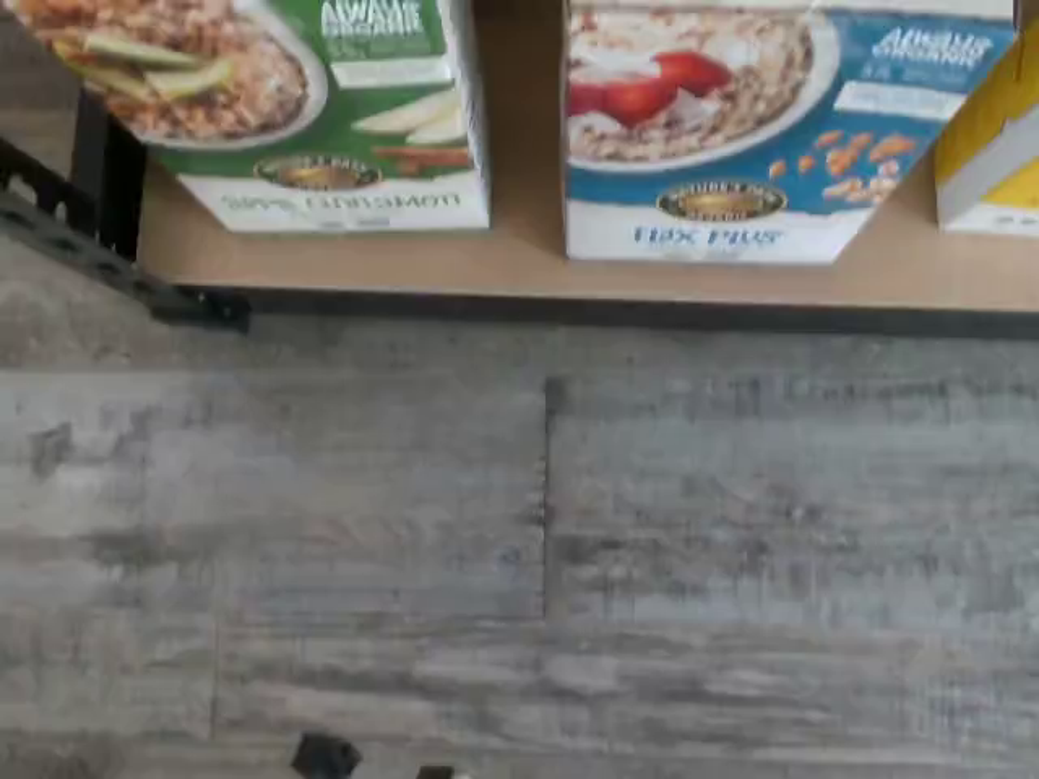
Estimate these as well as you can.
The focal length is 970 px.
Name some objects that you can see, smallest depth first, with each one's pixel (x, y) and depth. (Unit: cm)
1. blue cereal box: [762, 132], 33.4 cm
2. green cereal box: [280, 116], 34.2 cm
3. yellow box: [987, 158], 41.2 cm

